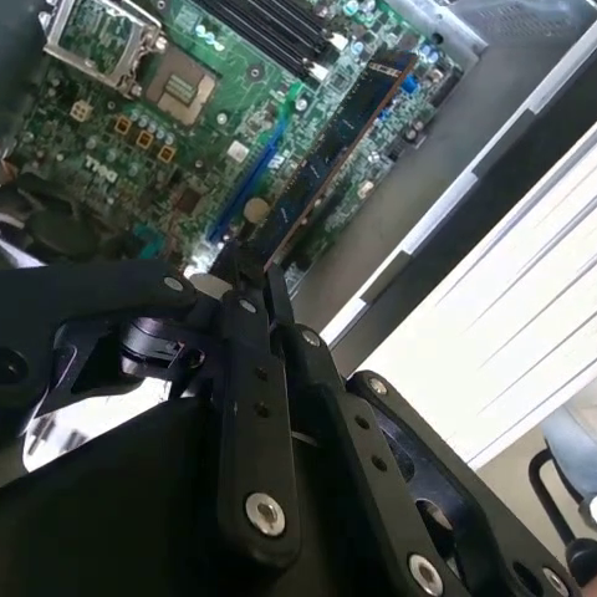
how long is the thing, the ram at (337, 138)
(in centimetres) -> 7.4cm
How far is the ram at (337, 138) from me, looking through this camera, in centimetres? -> 14.9cm
